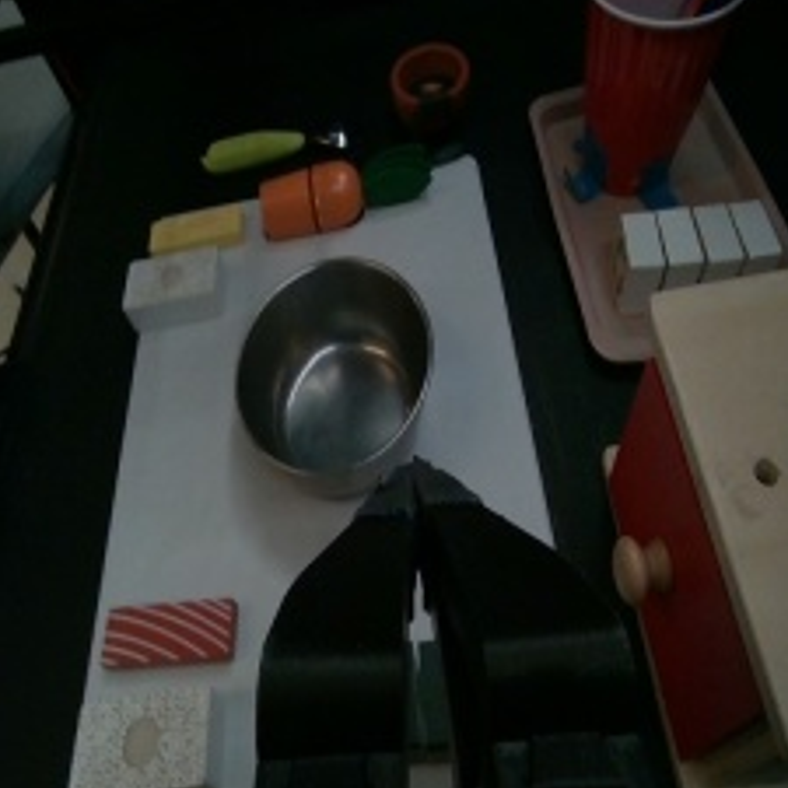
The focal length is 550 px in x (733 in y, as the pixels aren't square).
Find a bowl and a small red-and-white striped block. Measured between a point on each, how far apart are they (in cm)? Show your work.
Bowl: at (334, 369), depth ≈ 37.3 cm
Small red-and-white striped block: at (166, 635), depth ≈ 30.1 cm
Difference in the image plane ≈ 14.3 cm
Depth difference = 37.3 − 30.1 = 7.2 cm
Straight-line distance = √(difference in the image plane² + depth difference²) = √(14.3² + 7.2²) = 16.0 cm
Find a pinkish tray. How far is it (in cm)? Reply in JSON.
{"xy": [712, 162], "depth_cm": 41.9}
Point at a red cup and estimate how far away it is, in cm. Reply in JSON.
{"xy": [653, 47], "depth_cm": 33.0}
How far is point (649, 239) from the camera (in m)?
0.348
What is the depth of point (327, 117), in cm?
50.6
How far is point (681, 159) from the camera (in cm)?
42.5
